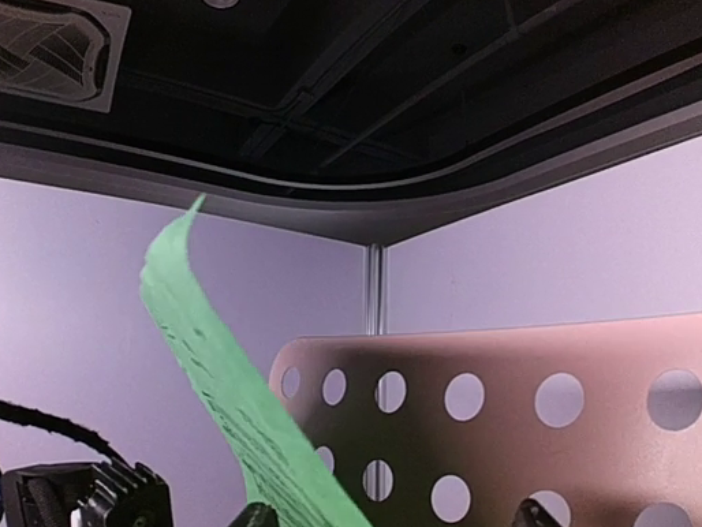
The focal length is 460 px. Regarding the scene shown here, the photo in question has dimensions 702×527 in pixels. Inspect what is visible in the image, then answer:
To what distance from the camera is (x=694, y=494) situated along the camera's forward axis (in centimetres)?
10.5

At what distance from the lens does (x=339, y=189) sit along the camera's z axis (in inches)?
131.71

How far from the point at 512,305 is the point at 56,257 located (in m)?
0.645

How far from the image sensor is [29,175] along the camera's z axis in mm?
2544

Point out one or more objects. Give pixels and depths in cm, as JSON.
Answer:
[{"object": "pink desk", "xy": [507, 444], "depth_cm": 18.0}]

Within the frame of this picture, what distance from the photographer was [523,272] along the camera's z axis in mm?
576

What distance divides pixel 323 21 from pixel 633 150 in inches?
75.70

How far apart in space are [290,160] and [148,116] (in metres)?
1.146

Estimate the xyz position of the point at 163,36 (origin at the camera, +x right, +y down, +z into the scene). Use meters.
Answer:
(-1.063, -1.265, 2.242)

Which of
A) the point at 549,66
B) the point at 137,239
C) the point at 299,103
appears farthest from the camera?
the point at 299,103

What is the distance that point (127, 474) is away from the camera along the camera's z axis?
0.161 metres

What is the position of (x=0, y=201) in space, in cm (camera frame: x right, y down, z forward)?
(-51.8, -9.4, 54.7)

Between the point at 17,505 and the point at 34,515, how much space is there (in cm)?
1.5

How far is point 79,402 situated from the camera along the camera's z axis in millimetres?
563

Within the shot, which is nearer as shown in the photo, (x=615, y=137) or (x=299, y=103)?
(x=615, y=137)

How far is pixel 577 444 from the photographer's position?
0.499 ft

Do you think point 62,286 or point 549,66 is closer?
point 62,286

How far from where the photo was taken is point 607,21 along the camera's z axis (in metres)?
2.004
